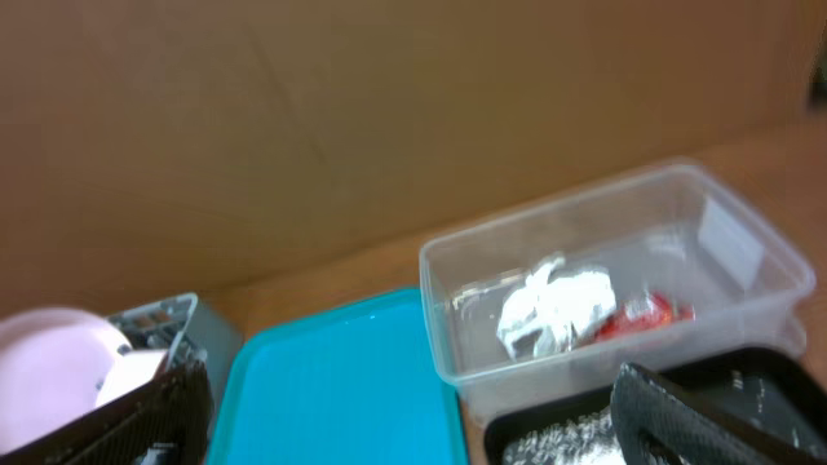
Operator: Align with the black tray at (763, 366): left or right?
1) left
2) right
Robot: 2
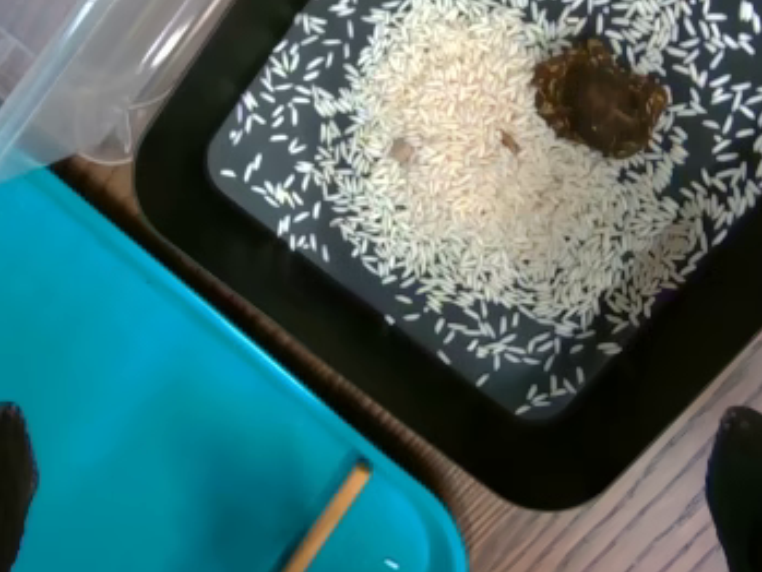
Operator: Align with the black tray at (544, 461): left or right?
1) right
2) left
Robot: 1
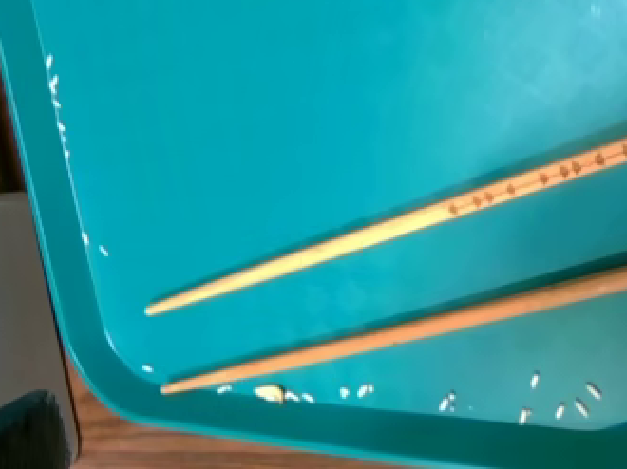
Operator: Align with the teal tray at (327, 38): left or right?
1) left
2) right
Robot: 1
